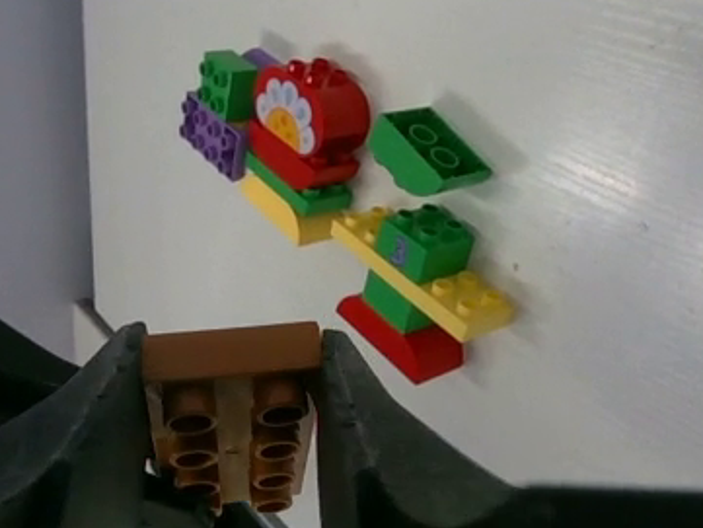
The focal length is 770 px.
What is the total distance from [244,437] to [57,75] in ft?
2.183

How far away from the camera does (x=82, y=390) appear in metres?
0.101

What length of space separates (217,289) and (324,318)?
0.132m

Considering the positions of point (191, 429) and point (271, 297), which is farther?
point (271, 297)

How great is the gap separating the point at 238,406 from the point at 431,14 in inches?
10.49

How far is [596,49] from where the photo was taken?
29.5cm

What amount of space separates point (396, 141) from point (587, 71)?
3.31 inches

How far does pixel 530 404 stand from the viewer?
1.182ft

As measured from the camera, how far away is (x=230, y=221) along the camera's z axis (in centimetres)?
53.4

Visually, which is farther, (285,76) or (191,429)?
(285,76)

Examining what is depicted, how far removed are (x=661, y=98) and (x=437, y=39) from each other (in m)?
0.109

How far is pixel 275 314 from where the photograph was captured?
515 mm

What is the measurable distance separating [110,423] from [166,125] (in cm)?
51.7

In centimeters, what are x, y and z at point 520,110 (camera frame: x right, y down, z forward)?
(7.0, -6.5, 32.8)

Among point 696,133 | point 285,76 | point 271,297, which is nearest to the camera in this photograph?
point 696,133

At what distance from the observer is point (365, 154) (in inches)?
16.06

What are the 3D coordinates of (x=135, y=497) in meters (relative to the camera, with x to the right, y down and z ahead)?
(-0.023, 0.025, 0.079)

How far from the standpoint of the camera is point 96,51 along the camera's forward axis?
25.81 inches

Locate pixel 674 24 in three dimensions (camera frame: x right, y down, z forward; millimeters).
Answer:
(110, -82, 272)

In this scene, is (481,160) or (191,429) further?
(481,160)

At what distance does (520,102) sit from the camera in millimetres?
327

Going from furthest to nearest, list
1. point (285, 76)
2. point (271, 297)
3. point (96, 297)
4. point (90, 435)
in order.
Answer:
point (96, 297)
point (271, 297)
point (285, 76)
point (90, 435)

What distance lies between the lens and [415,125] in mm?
353
